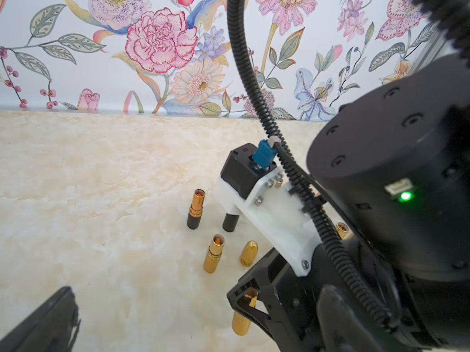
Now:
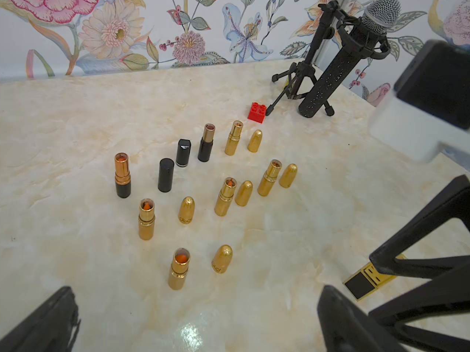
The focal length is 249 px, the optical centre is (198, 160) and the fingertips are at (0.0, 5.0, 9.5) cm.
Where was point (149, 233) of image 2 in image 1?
[213, 267]
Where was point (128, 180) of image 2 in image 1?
[200, 214]
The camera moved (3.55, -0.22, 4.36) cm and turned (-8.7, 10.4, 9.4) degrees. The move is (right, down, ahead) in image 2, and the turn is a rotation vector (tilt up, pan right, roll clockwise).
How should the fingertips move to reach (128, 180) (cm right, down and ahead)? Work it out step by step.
Same point in image 1: (200, 214)
Lens distortion: small
With the camera's turn undone = (200, 214) rotated by (8.7, -10.4, -9.4) degrees = (161, 179)
Shift in x = 161 - 128 = 33 px
Pixels from centre = 161 - 198 = -37 px
Depth = (focal length * move right - pixels from centre * move ahead) / shift = (249 * 3.55 - (-37) * 4.36) / 33 = (883.95 - (-161.32)) / 33 = 1045.27 / 33 = 31.7 cm
Right of the camera = (x - centre x) * depth / focal length = (128 - 198) * 31.7 / 249 = -8.9 cm
Down from the camera = (y - centre y) * depth / focal length = (180 - 160) * 31.7 / 249 = 2.5 cm
Offset = (right, down, depth) - fingertips = (-8.9, 2.5, 31.7) - (0.0, 5.0, 9.5) = (-8.9, -2.5, 22.2) cm
Would the fingertips close on that exact spot? no
